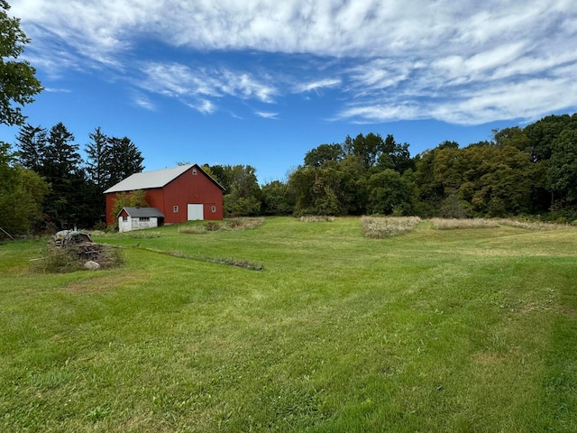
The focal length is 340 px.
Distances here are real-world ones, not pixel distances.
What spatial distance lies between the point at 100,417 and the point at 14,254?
46.2 feet

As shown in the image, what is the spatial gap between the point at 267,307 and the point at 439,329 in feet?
10.0

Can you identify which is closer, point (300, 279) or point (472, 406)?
point (472, 406)

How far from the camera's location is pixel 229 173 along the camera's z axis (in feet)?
185

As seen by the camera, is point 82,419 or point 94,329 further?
point 94,329

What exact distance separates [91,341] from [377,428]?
3.98 meters

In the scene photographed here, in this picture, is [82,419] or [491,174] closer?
[82,419]

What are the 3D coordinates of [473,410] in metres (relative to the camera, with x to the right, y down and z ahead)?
(1.64, 1.72, 3.02)

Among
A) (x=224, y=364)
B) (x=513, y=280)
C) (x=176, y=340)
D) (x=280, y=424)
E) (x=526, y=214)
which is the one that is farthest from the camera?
(x=526, y=214)

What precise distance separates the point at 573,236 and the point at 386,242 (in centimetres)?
939

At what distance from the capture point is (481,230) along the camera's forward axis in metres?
22.2

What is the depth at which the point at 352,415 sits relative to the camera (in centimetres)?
297

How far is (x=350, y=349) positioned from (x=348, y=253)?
10805 millimetres

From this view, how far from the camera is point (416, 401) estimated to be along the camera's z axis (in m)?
3.17

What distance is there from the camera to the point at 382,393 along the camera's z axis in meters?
3.33

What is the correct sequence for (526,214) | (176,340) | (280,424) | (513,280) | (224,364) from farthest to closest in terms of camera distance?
1. (526,214)
2. (513,280)
3. (176,340)
4. (224,364)
5. (280,424)

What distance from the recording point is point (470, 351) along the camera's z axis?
4.30 metres

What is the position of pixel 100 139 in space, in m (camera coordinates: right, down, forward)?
(-29.14, -11.95, 52.69)

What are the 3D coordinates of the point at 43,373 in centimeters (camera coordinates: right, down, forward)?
(-275, 176, 381)

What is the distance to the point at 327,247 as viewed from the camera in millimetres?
17078

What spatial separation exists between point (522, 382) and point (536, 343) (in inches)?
52.5

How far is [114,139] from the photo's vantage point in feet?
175

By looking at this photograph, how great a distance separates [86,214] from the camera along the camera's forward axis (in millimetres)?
43250
